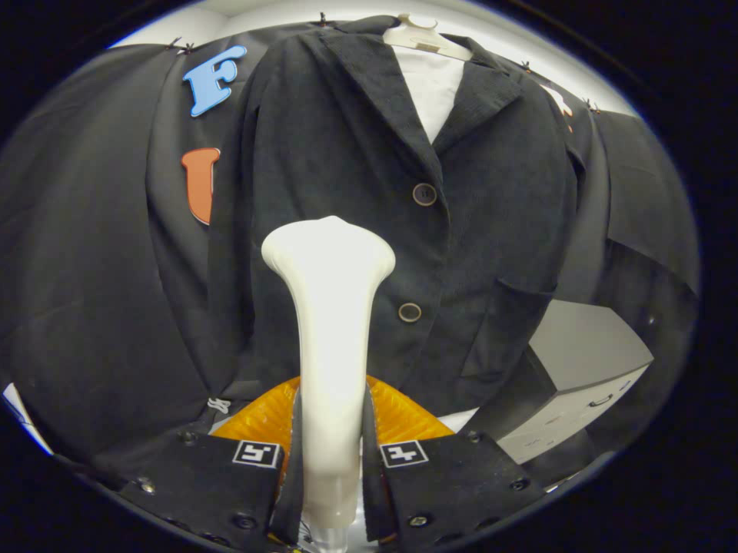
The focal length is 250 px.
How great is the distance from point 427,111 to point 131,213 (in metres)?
0.835

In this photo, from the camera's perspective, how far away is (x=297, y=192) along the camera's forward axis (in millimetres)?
208

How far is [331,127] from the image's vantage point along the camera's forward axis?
18.7cm

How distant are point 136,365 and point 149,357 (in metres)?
0.082

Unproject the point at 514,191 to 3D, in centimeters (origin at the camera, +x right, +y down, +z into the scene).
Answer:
(15.6, -10.1, 21.1)

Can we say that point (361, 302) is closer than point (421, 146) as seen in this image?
Yes

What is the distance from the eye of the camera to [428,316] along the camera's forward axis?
9.49 inches

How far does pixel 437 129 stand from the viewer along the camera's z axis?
189mm

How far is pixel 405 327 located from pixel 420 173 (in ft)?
0.562

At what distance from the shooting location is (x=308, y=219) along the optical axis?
0.214 meters

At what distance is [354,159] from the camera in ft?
0.656

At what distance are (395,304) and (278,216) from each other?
0.147 metres

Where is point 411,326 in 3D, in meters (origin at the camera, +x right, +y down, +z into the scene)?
(0.044, 0.058, 0.247)

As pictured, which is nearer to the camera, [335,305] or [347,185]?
[335,305]

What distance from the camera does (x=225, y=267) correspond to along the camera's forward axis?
241mm

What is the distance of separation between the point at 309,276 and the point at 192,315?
3.054ft

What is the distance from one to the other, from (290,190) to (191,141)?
2.290 feet

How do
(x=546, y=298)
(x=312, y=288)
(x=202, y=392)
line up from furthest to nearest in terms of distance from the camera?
(x=202, y=392)
(x=546, y=298)
(x=312, y=288)

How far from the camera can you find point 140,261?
1.792 feet

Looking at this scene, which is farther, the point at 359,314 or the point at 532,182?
the point at 532,182

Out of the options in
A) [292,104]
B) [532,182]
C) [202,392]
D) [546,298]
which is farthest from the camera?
[202,392]

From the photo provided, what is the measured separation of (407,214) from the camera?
21.6cm

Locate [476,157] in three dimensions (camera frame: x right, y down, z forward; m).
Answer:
(0.108, -0.131, 0.196)
